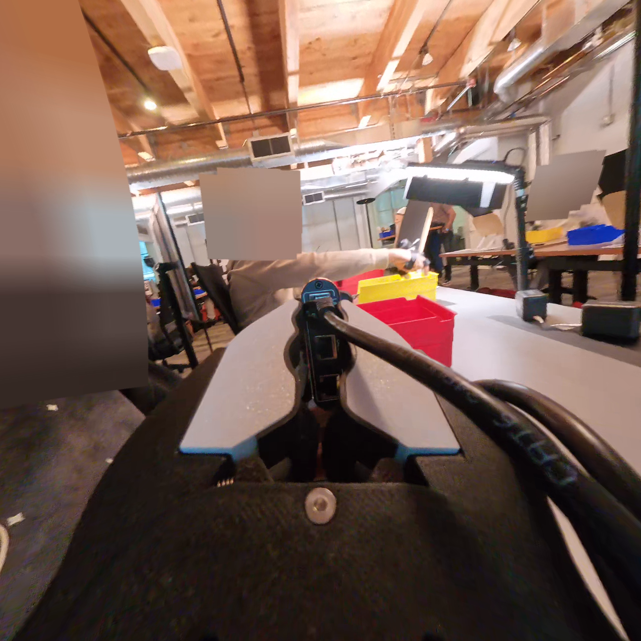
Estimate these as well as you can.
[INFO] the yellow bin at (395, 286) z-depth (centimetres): 98.6
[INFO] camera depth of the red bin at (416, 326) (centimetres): 45.7
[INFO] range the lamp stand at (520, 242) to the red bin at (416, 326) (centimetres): 58.9
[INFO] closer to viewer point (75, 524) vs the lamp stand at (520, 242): point (75, 524)
